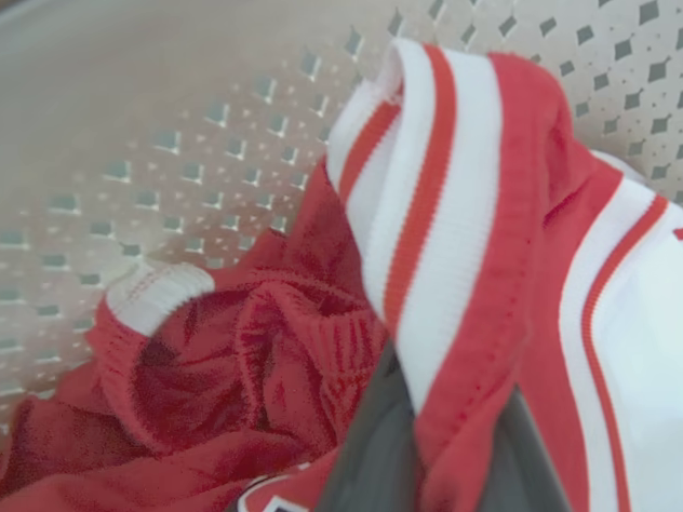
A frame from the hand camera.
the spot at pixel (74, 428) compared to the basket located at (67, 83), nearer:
the basket located at (67, 83)
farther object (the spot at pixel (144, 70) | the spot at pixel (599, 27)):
the spot at pixel (599, 27)
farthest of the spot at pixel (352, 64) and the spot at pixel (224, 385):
the spot at pixel (224, 385)
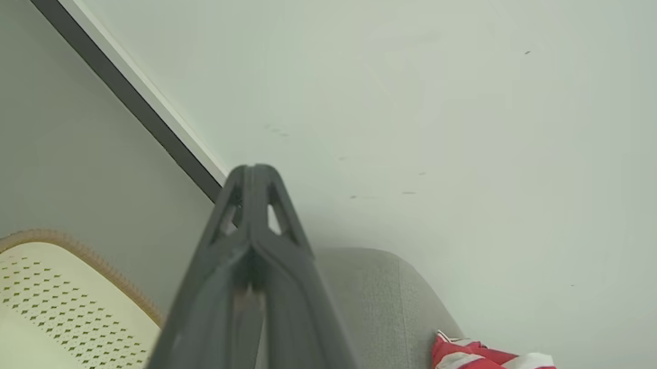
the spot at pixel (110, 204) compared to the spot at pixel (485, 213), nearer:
the spot at pixel (110, 204)
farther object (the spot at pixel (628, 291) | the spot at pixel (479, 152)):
the spot at pixel (628, 291)
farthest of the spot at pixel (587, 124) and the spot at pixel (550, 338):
the spot at pixel (550, 338)
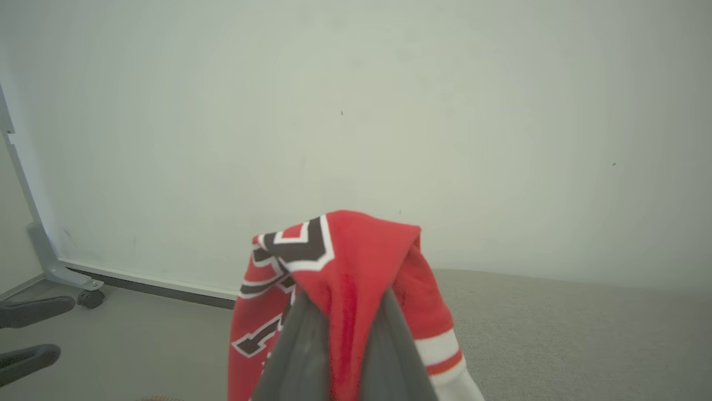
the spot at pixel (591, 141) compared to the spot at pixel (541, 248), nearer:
the spot at pixel (591, 141)
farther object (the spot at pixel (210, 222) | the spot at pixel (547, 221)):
the spot at pixel (210, 222)
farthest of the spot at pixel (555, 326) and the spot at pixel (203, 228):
the spot at pixel (203, 228)
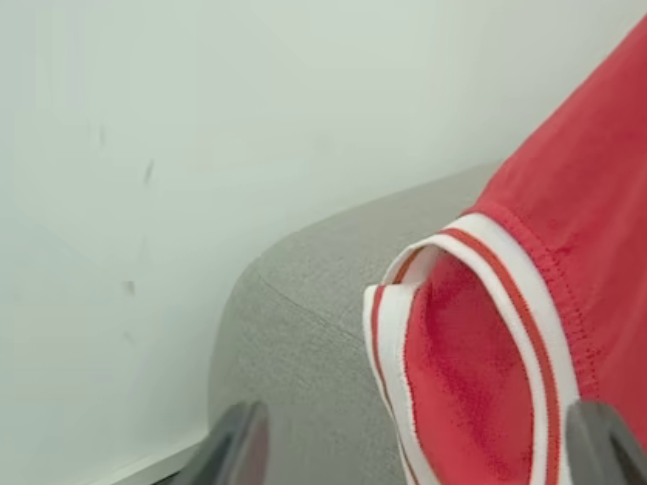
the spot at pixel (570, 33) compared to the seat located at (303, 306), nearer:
the seat located at (303, 306)
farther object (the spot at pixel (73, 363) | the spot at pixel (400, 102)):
the spot at pixel (400, 102)
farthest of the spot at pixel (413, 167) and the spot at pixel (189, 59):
the spot at pixel (413, 167)
